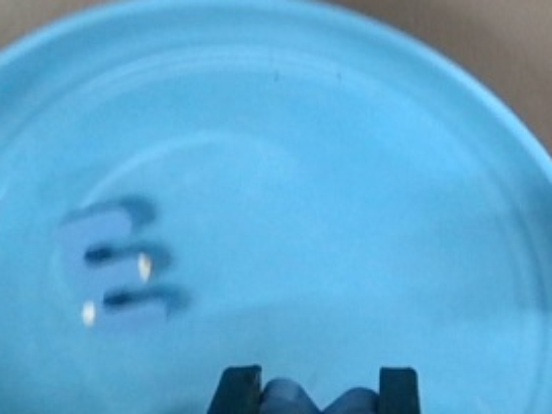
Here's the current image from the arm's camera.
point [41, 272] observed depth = 23.5 centimetres
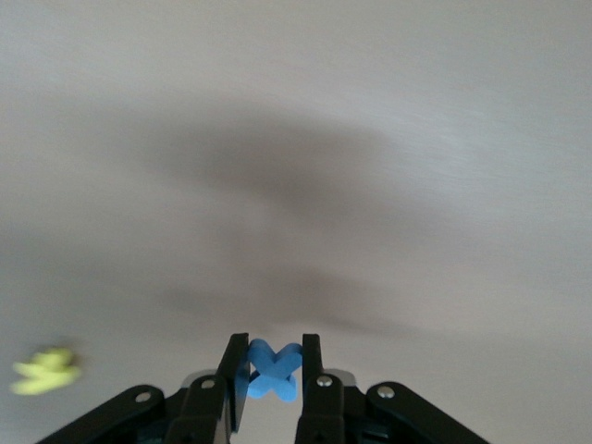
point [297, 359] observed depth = 14.9 centimetres
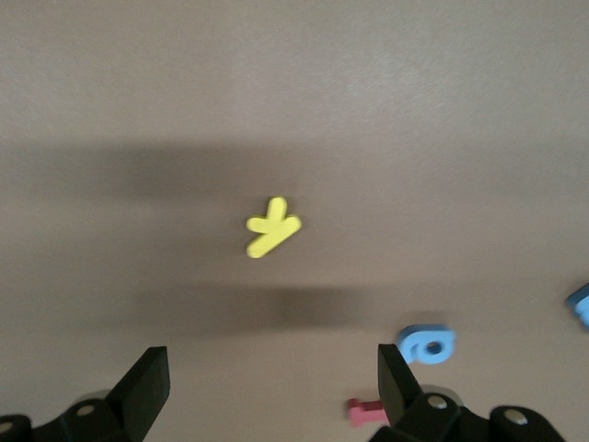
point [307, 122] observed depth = 19.0 centimetres
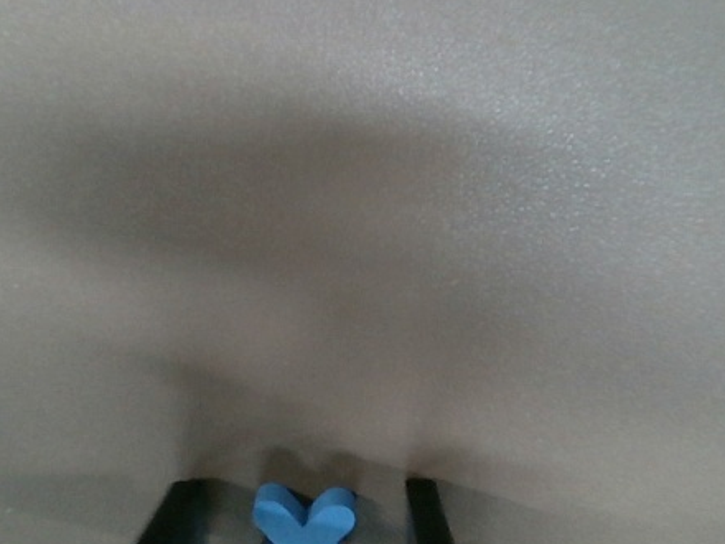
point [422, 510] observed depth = 13.8 centimetres
